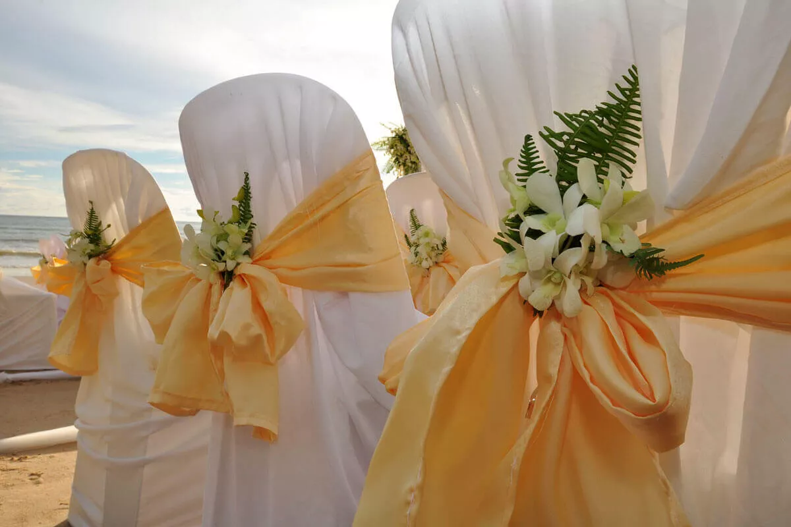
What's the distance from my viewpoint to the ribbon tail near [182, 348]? Approx. 124.6 centimeters.
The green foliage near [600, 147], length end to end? Approx. 18.5 centimeters.
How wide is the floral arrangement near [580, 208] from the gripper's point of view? Approx. 19.9 centimeters.
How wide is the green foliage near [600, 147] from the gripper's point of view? Approx. 11.0 centimeters.
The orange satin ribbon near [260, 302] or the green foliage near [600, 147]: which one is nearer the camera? The green foliage.
